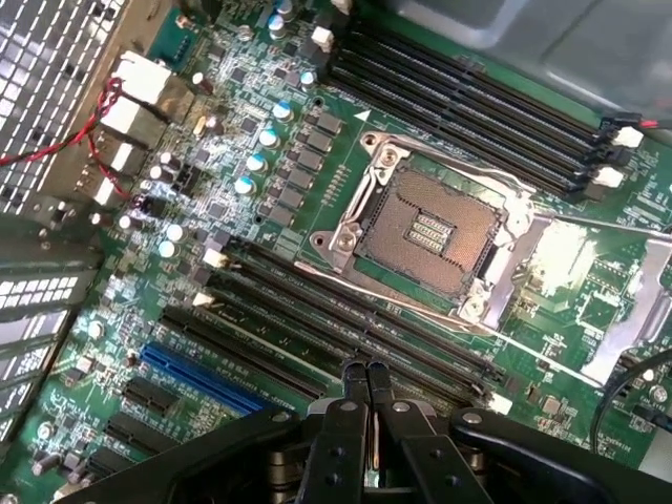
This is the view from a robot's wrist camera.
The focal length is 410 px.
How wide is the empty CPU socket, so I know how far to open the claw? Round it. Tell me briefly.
2 inches or so.
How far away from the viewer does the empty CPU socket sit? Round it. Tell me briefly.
Estimated at 8 inches.
